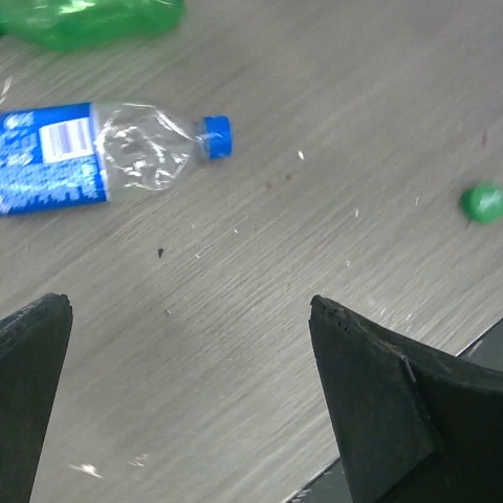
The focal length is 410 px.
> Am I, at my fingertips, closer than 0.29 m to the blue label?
yes
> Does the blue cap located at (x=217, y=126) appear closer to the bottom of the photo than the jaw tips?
No.
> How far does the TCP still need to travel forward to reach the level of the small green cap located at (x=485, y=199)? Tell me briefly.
Approx. 0.143 m.
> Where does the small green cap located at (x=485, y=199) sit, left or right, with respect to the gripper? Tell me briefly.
Right, I think.
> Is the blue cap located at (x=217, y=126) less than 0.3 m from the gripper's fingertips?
yes
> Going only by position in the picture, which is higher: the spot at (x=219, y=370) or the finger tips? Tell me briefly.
In the picture, the finger tips appear higher than the spot at (x=219, y=370).
